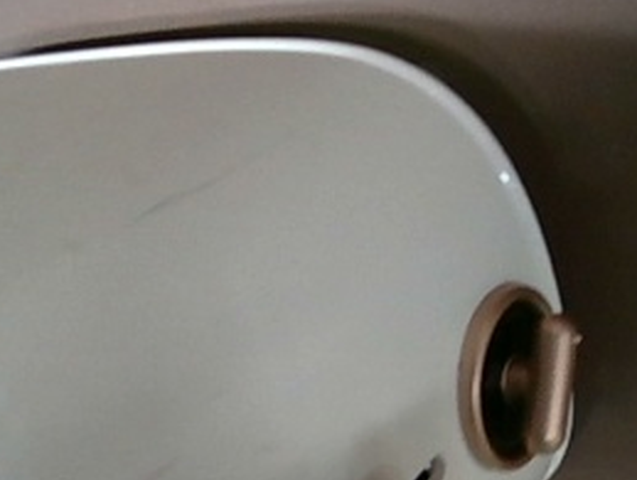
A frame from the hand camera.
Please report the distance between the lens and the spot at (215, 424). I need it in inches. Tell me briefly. Close to 5.6 in.
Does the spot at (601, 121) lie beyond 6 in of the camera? Yes.
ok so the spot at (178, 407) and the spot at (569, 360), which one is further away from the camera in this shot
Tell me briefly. The spot at (569, 360) is further away.
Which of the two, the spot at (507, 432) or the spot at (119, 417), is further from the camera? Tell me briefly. the spot at (507, 432)
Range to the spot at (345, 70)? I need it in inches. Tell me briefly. 8.1 in from the camera.
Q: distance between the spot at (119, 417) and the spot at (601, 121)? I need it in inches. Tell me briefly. It's about 4.8 in.
